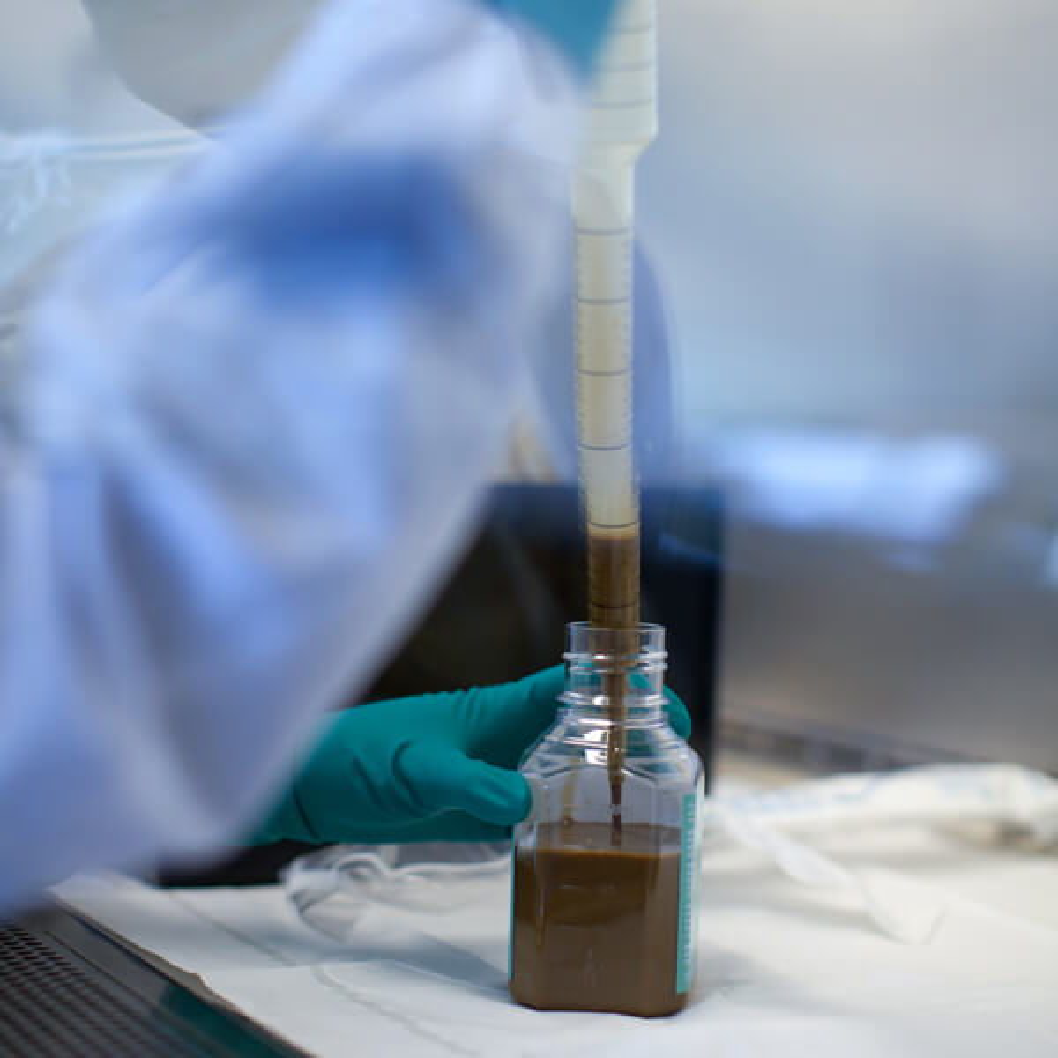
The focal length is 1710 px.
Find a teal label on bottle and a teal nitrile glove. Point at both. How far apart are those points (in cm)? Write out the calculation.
Teal label on bottle: pixel (686, 894), depth ~ 58.7 cm
Teal nitrile glove: pixel (425, 767), depth ~ 60.7 cm
Offset across the image ~ 9.9 cm
Depth offset = 60.7 - 58.7 = 2.0 cm
Straight-line distance = sqrt(offset across the image**2 + depth offset**2) = sqrt(9.9**2 + 2.0**2) = 10.1 cm
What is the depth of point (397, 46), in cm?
49.7
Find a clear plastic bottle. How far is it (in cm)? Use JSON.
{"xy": [605, 843], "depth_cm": 57.5}
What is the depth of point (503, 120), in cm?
50.1
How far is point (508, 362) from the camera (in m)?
0.498
